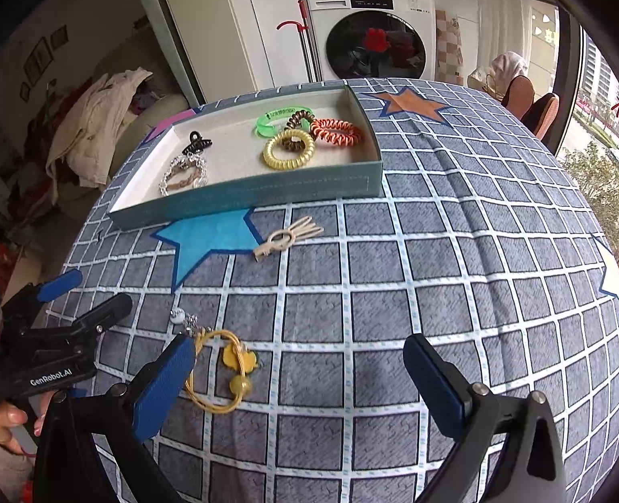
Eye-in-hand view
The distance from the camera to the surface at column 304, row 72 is 107 cm.
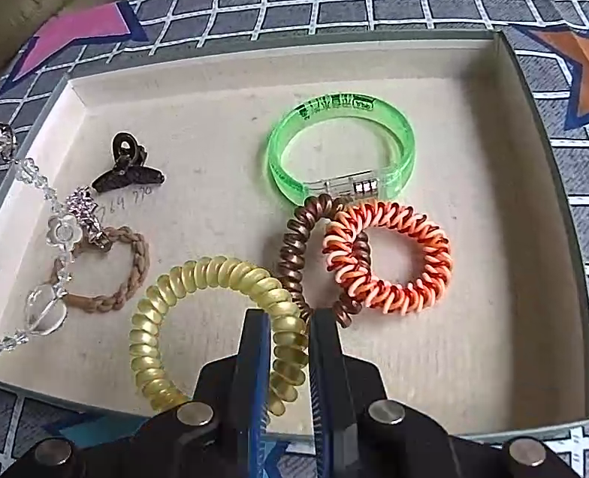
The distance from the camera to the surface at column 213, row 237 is 23 cm.
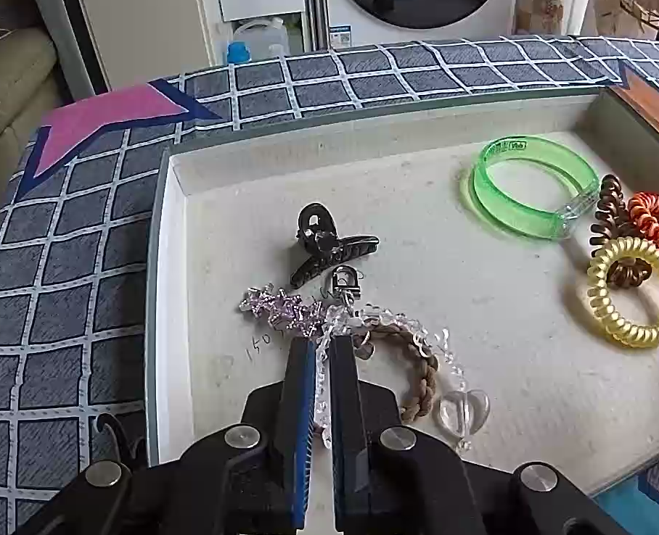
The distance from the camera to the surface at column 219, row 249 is 22 cm.
